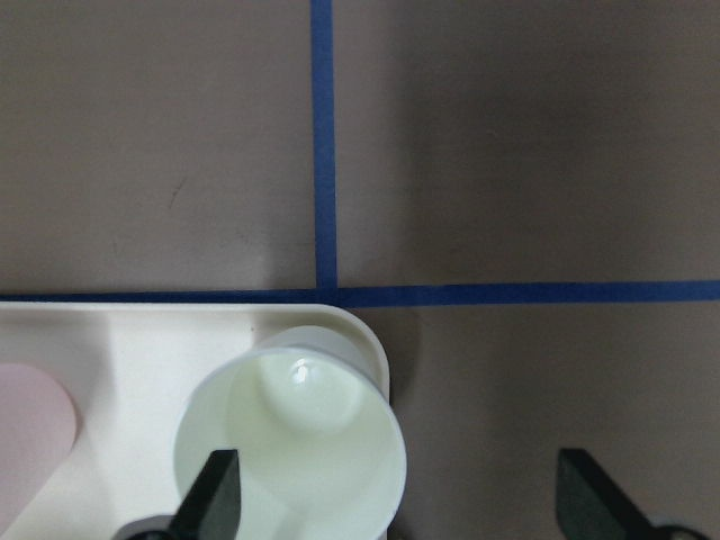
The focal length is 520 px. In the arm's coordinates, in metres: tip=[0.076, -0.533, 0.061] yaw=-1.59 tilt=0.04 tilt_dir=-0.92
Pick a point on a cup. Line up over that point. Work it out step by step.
Cup: pixel (298, 404)
Spot straight below the gripper: (388, 389)
Gap right in the image ≈ -0.040 m
Gap up in the image ≈ -0.008 m
Image right, in the arm's axes = (cos(yaw), sin(yaw)) = (cos(-1.59), sin(-1.59)) = (-0.019, -1.000)
Image up, in the arm's axes = (-sin(yaw), cos(yaw)) = (1.000, -0.019)
Move = gap right · image right + gap up · image up = -0.040 · (-0.019, -1.000) + (-0.008) · (1.000, -0.019) = (-0.007, 0.040) m
Target = tip + move = (0.076, -0.533) + (-0.007, 0.040) = (0.069, -0.493) m
Length of the move = √((-0.007)² + 0.040²) = 0.041 m
Lined up to begin with (within 0.02 m)? 0.041 ≥ 0.02, so no
